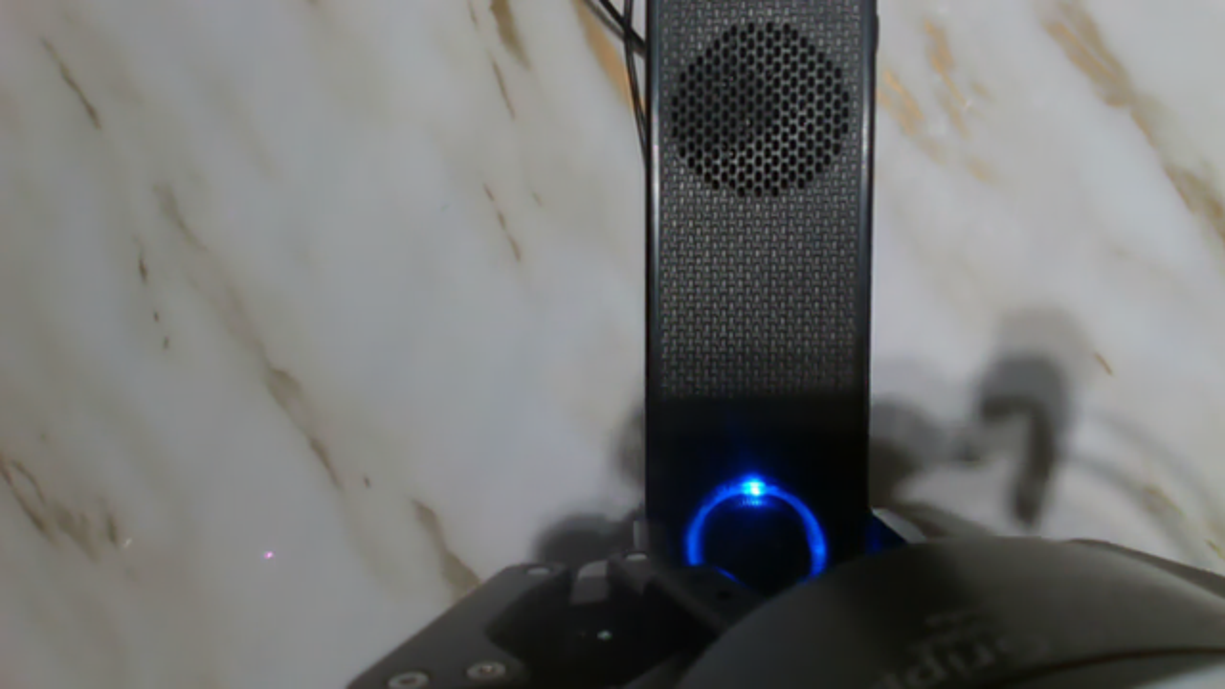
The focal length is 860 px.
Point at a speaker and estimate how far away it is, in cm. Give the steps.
Position in the image: (758, 64)
Opposite edges: (648, 295), (870, 296)
Size in the image = √((870 - 648)² + (296 - 295)²) = 222 px
True size ≈ 5.8 cm
Distance from the camera = focal length × true size / size in the image = 860 × 5.8 / 222 = 22.5 cm
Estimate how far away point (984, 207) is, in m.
0.27
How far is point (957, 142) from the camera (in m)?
0.27
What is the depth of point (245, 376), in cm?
30.7
